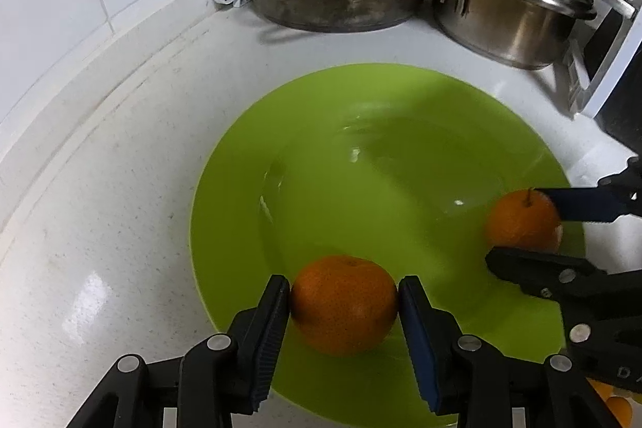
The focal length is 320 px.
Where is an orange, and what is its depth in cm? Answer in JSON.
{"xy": [343, 298], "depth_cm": 9.8}
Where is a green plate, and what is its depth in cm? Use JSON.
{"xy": [388, 164], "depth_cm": 18.6}
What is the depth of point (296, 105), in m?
0.193
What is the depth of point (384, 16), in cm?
26.3
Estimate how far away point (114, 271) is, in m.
0.150
